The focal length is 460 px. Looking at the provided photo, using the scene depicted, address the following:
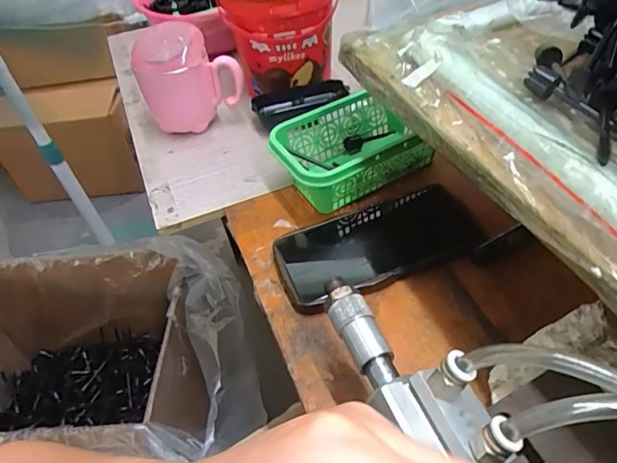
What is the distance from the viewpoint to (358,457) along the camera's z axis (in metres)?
0.11

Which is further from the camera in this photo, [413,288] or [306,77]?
[306,77]

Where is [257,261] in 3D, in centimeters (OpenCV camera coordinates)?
(-4.4, 2.6, 39.5)

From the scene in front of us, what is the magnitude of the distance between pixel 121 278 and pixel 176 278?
5.35 inches

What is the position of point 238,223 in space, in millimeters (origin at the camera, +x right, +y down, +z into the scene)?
(-65, -8, 425)

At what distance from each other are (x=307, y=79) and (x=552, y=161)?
0.37m

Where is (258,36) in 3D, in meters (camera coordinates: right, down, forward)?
(-0.053, -0.209, 0.493)

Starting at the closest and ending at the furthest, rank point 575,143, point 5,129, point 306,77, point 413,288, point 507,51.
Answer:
point 575,143 → point 507,51 → point 413,288 → point 306,77 → point 5,129

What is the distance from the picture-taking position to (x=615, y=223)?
0.19 meters

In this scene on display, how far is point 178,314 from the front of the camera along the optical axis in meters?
0.67

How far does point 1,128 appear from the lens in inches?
56.85

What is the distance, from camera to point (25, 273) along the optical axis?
2.653ft

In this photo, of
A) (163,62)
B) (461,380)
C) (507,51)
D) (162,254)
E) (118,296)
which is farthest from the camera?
(118,296)

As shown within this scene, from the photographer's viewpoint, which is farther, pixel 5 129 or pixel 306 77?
pixel 5 129

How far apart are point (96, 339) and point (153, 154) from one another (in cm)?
59.5

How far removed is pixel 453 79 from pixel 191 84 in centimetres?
31.0

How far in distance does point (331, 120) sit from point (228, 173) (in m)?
0.12

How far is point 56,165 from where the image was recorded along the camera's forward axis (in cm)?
109.2

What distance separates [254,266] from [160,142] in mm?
222

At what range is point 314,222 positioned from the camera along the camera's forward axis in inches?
15.89

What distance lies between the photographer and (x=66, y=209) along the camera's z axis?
1.56 m

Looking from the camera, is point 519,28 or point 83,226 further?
point 83,226

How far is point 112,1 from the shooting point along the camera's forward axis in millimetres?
1355
